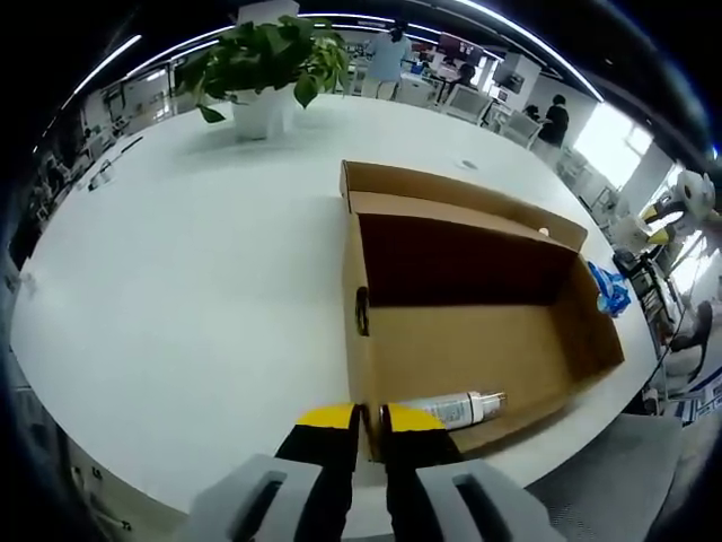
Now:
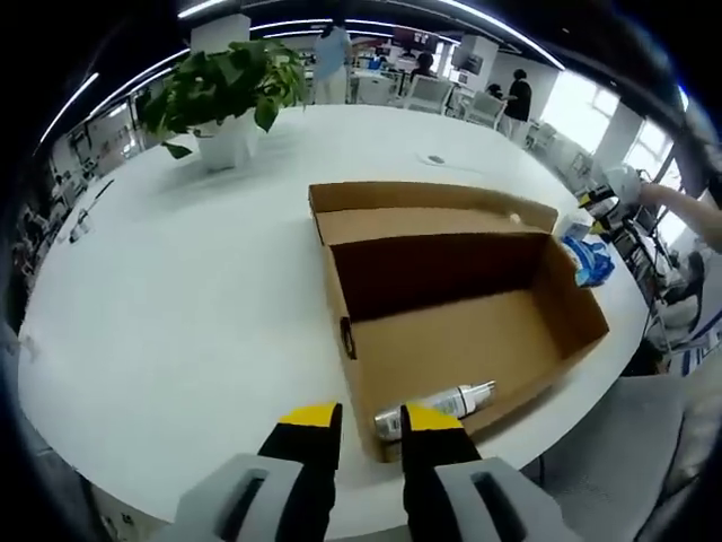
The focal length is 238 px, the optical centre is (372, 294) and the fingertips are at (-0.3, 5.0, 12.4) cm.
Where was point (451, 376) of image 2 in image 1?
[463, 380]
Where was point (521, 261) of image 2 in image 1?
[548, 274]
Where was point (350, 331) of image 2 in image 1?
[366, 305]
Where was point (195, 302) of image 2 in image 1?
[204, 262]
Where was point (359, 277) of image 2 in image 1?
[382, 256]
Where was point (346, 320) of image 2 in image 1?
[364, 292]
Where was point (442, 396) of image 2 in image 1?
[451, 400]
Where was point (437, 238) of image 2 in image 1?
[468, 230]
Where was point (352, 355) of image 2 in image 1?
[364, 332]
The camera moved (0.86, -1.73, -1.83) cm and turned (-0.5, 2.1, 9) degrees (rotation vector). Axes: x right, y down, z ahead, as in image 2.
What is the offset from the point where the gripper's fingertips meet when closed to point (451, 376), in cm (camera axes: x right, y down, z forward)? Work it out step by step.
Same point in image 1: (463, 380)
Lens distortion: too large to triangulate
Depth by eye ≈ 22.1 cm
Right of the camera ≈ 7.9 cm
Down from the camera ≈ 8.3 cm
Offset = (right, down, depth) − fingertips = (7.9, 8.3, 22.1) − (-0.3, 5.0, 12.4) = (8.2, 3.3, 9.7) cm
Would closing now pinch that exact spot? no
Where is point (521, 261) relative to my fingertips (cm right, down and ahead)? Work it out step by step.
Same point in image 1: (548, 274)
Lens distortion: too large to triangulate
Depth by eye ≈ 27.1 cm
Right of the camera ≈ 19.9 cm
Down from the camera ≈ -4.4 cm
Offset = (right, down, depth) − fingertips = (19.9, -4.4, 27.1) − (-0.3, 5.0, 12.4) = (20.2, -9.4, 14.7) cm
Would closing now pinch that exact spot? no
